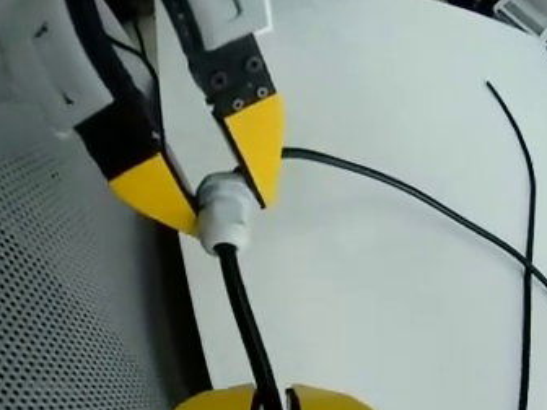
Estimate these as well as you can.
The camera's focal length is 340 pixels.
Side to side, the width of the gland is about 2 cm.
